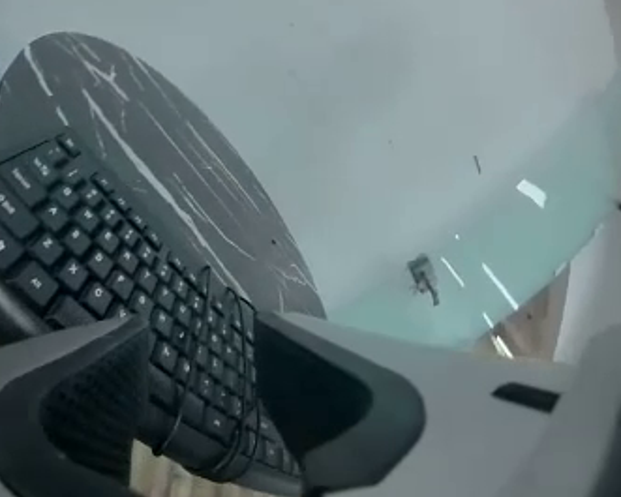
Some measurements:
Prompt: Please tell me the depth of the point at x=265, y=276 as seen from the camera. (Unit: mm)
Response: 489 millimetres.

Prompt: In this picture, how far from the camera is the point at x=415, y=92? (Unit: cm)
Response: 84.3 centimetres.

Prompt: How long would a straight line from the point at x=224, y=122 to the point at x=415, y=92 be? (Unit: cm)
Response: 61.3 centimetres.

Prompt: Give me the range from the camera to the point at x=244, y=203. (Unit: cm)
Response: 59.7 centimetres.

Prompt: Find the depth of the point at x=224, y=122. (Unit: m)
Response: 0.753 metres.

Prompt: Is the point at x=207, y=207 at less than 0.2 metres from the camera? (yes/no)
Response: No.

